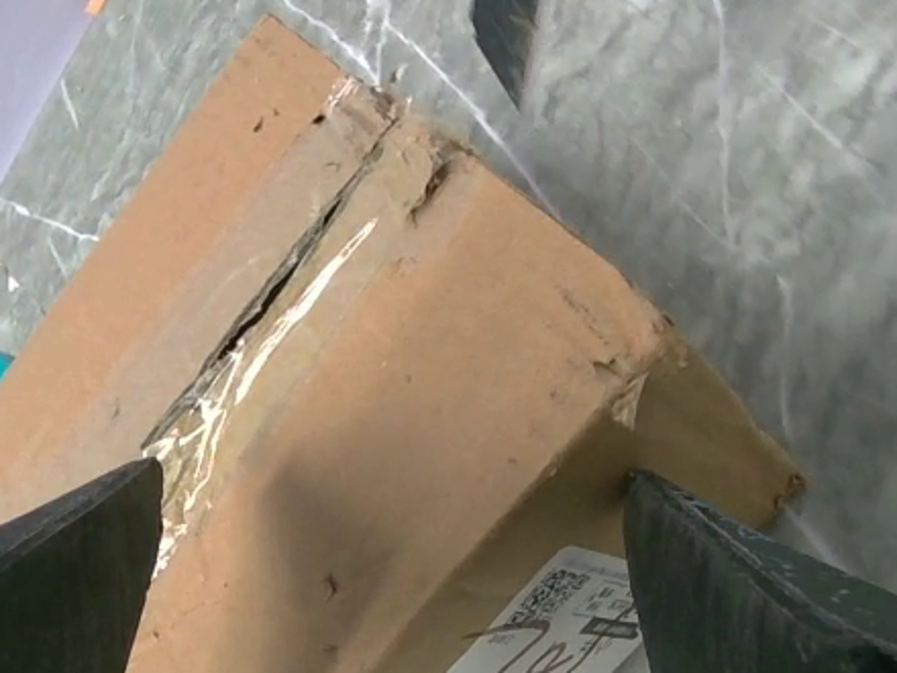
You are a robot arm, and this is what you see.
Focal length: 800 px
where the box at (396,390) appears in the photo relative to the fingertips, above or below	above
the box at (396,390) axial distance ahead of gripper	0.5 inches
